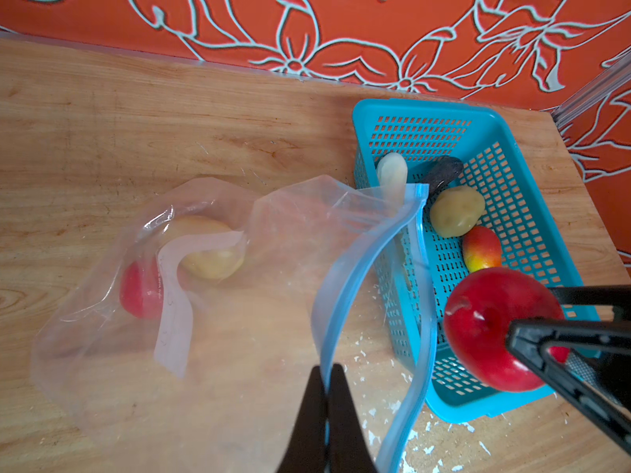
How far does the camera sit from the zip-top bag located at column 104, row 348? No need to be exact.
29cm
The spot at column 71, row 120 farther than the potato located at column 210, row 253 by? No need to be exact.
5cm
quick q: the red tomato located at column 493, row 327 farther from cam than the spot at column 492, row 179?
Nope
